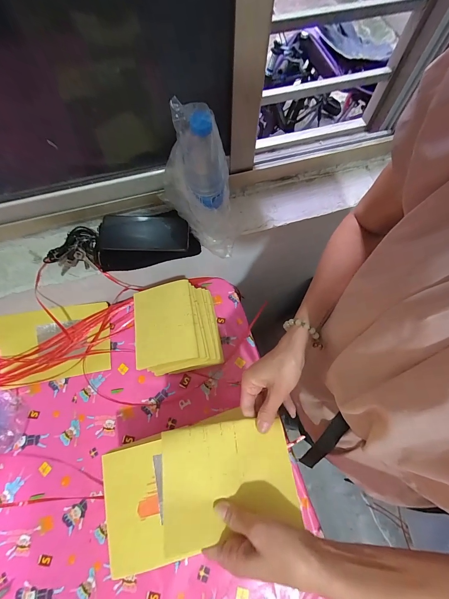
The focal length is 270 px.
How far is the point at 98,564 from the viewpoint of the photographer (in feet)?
1.543

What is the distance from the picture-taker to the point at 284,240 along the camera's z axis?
636 millimetres

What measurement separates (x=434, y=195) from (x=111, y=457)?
508 mm

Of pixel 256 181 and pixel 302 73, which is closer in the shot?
pixel 256 181

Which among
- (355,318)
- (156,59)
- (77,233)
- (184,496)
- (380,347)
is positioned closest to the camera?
(380,347)

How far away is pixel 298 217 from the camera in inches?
23.03

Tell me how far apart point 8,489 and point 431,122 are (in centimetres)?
79.9

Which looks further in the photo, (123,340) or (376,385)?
(123,340)

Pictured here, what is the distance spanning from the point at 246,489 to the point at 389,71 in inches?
33.01

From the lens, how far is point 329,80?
0.575m

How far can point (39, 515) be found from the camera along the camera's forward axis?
49.3 cm

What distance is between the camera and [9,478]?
51.3 cm

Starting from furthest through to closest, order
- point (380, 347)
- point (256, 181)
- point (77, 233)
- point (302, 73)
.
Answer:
point (302, 73) → point (256, 181) → point (77, 233) → point (380, 347)

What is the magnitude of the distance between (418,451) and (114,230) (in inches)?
23.50

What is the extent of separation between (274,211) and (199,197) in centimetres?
18.8

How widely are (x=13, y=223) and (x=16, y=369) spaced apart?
0.309 m

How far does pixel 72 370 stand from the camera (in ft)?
1.913

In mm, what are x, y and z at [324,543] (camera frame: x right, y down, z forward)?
(99, 240, 264)

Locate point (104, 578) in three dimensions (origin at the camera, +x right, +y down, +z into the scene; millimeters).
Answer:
(-208, 482, 463)

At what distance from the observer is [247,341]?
0.617m

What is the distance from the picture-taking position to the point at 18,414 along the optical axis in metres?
0.545

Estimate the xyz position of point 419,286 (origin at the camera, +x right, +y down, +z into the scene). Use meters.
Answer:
(0.143, -0.010, 0.196)

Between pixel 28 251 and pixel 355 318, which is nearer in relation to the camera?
pixel 355 318
